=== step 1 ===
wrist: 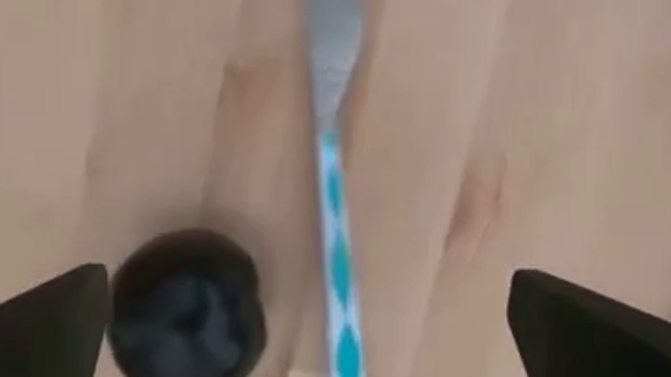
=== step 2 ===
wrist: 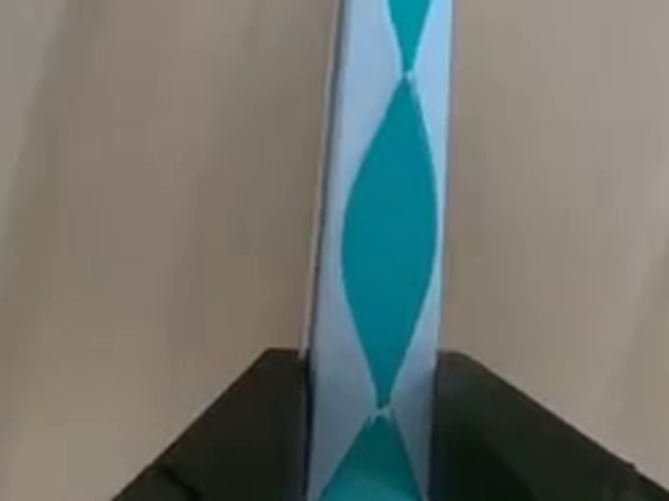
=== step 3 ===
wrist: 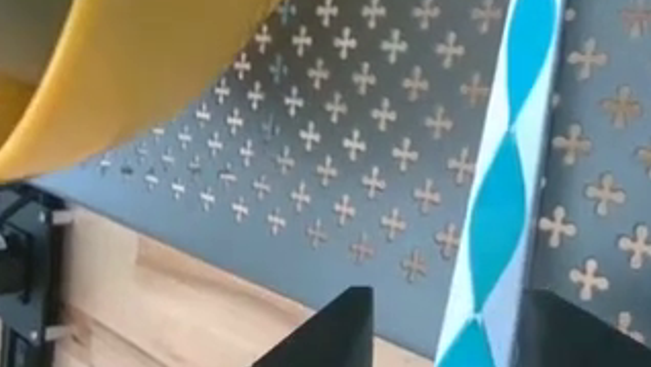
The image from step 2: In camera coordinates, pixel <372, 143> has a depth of 0.095 m.
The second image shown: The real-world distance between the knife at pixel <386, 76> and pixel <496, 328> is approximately 0.053 m.
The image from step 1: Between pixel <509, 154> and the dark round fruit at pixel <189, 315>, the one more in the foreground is the dark round fruit at pixel <189, 315>.
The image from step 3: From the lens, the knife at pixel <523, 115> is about 0.119 m away.
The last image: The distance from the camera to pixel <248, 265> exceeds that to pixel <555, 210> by 0.070 m.
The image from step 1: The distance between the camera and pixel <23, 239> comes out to 0.221 m.
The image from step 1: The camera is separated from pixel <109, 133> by 0.215 m.
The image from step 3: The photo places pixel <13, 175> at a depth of 0.136 m.
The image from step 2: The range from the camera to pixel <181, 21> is 0.129 m.
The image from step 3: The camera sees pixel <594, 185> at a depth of 0.120 m.
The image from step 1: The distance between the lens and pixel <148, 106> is 0.215 m.
